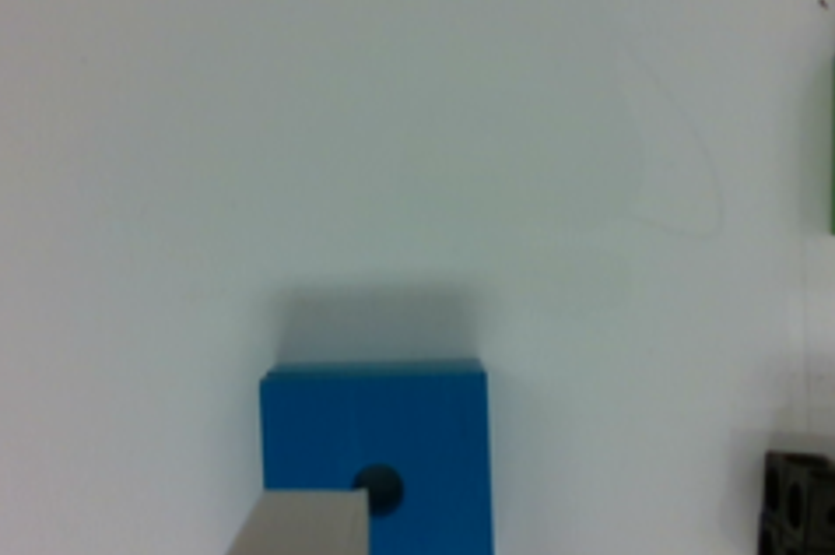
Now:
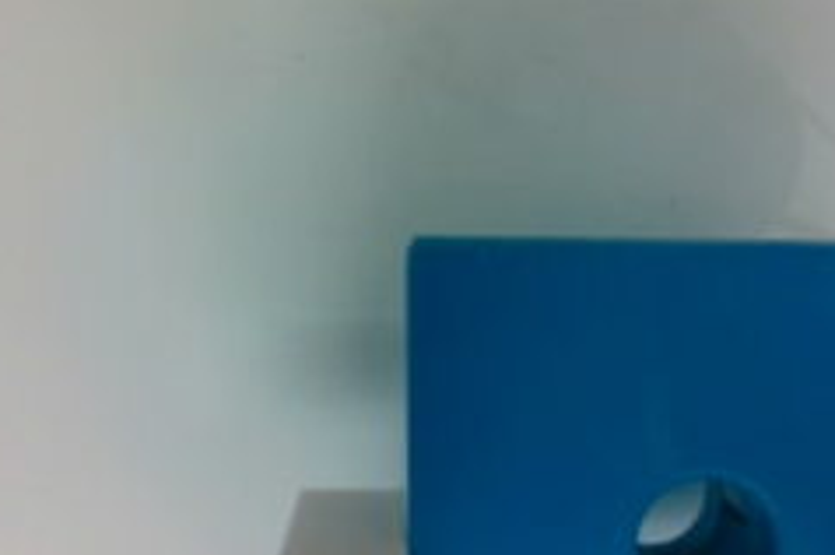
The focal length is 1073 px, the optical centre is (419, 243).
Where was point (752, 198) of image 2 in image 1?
[444, 347]
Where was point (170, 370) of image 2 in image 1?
[155, 443]
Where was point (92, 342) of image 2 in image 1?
[116, 431]
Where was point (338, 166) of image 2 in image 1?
[235, 339]
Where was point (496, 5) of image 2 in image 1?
[311, 256]
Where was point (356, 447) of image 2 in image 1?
[250, 479]
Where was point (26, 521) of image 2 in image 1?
[86, 521]
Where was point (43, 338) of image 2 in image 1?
[92, 430]
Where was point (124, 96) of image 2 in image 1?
[128, 309]
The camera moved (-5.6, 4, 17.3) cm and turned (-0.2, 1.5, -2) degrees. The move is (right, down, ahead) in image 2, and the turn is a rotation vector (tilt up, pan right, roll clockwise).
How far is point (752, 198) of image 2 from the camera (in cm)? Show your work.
Same point in image 1: (444, 347)
Lens distortion: small
With the camera's turn undone = (444, 347) rotated by (0.2, -1.5, 2) degrees = (412, 344)
Shift in x = 412 - 752 = -340 px
Pixels from centre = 412 - 419 = -7 px
Depth = (focal length · move right - pixels from centre · move ahead) / shift = (1073 · (-5.6) - (-7) · 17.3) / (-340) = (-6008.8 - (-121.1)) / (-340) = -5887.7 / (-340) = 17.3 cm
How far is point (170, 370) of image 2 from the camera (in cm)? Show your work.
Same point in image 1: (155, 443)
Lens distortion: small
With the camera's turn undone = (155, 443) rotated by (0.2, -1.5, 2) degrees = (118, 431)
Shift in y = 431 - 370 = 61 px
Pixels from centre = 431 - 243 = 188 px
Depth = (focal length · move down - pixels from centre · move ahead) / shift = (1073 · 4 - 188 · 17.3) / 61 = (4292 - 3252.4) / 61 = 1039.6 / 61 = 17.0 cm
